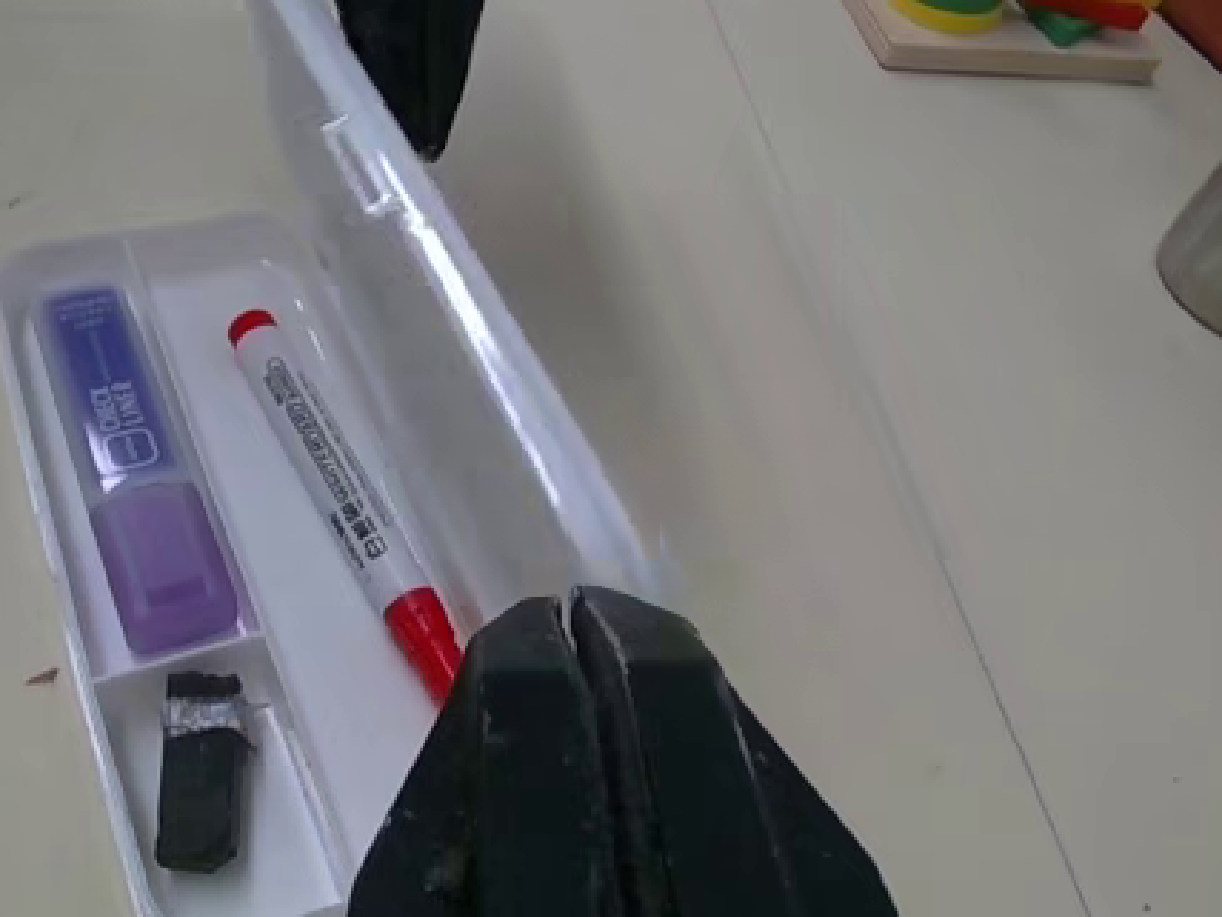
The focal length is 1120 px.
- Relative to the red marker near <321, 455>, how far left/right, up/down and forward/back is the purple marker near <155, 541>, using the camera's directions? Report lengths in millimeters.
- 36 millimeters left, 22 millimeters down and 27 millimeters back
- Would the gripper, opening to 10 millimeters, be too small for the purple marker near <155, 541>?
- yep
